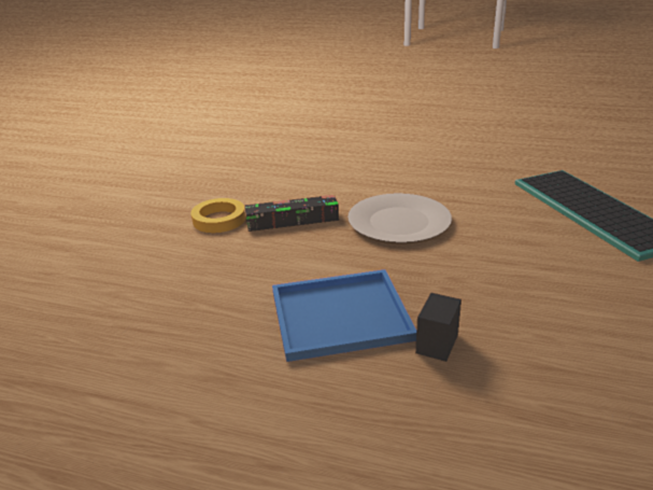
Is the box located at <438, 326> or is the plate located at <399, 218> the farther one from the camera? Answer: plate
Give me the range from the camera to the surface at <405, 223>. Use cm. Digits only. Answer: 117.4
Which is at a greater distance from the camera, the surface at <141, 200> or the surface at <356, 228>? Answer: surface at <141, 200>
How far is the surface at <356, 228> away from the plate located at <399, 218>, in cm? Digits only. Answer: 10.8
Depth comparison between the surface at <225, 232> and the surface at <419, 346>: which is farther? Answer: surface at <225, 232>
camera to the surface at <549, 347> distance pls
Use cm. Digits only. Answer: 84.5
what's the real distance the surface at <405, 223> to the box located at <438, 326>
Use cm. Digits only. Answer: 40.2
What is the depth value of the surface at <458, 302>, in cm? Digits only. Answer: 83.6
